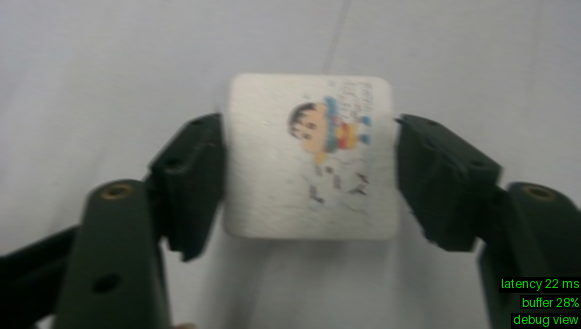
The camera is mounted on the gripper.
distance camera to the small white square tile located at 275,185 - 8.9 cm
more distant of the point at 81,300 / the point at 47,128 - the point at 47,128
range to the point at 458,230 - 7.3 cm
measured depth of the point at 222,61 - 13.9 cm
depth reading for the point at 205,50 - 14.0 cm
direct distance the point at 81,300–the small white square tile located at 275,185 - 5.4 cm
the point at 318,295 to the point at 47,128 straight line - 13.6 cm
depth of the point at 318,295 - 11.2 cm
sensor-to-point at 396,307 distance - 11.1 cm
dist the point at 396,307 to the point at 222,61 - 12.8 cm
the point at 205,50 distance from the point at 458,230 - 12.7 cm
